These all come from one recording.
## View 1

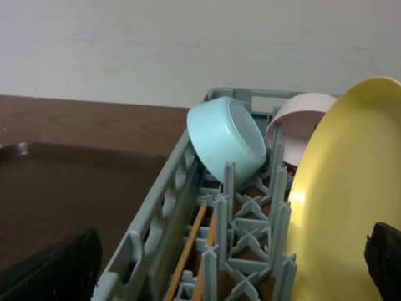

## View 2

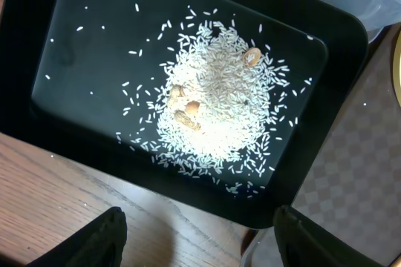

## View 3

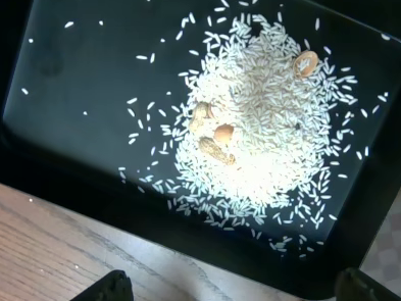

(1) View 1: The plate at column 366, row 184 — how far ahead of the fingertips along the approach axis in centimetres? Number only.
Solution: 10.8
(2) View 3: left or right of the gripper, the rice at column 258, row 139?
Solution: right
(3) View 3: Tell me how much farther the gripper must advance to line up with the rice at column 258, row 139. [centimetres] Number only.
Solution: 13.9
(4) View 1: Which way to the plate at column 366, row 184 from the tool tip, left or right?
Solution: right
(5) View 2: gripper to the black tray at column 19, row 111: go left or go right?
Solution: left
